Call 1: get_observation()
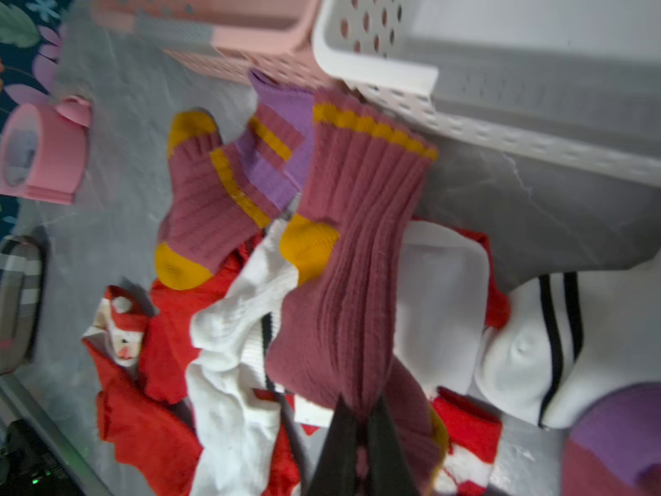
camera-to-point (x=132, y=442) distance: 290 mm
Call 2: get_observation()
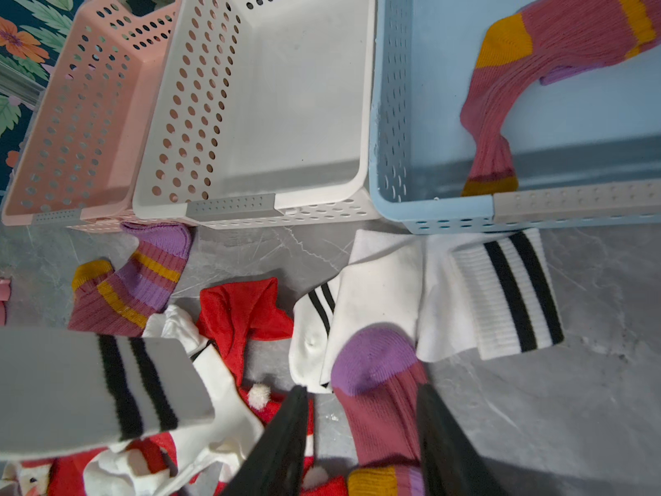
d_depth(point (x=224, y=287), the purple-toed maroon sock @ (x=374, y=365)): 83 mm
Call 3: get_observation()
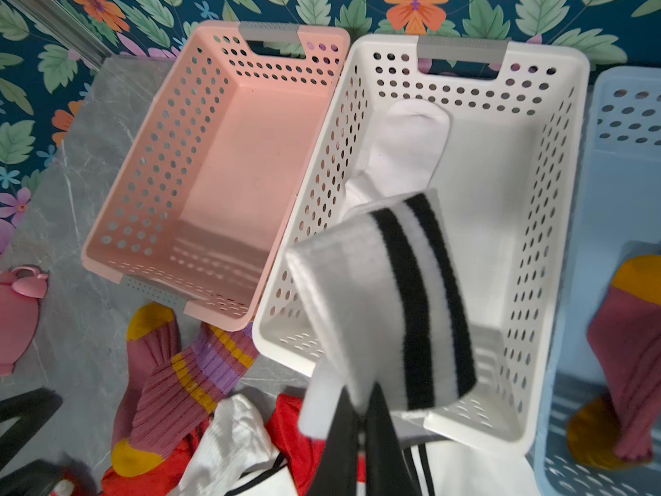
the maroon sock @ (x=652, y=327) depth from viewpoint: 197 mm
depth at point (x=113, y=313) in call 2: 319 mm
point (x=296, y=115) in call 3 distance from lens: 375 mm
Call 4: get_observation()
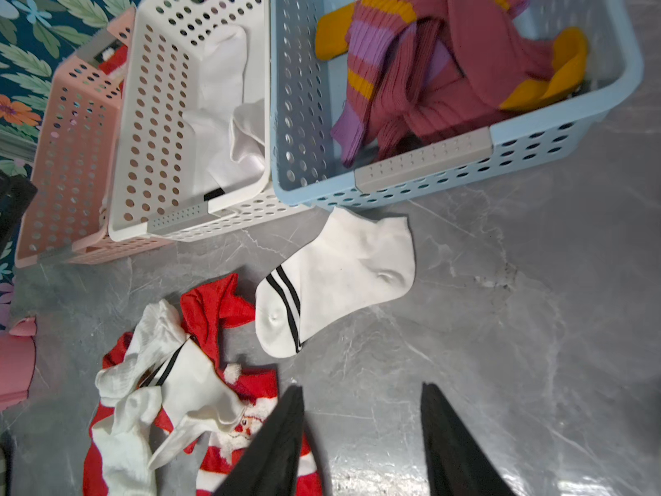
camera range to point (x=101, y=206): 479 mm
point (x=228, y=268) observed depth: 337 mm
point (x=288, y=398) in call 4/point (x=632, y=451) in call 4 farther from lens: Point (x=632, y=451) in call 4
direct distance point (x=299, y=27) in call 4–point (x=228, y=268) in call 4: 248 mm
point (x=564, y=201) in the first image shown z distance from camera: 150 mm
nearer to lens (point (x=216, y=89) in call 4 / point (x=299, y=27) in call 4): Point (x=299, y=27) in call 4
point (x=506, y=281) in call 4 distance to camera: 195 mm
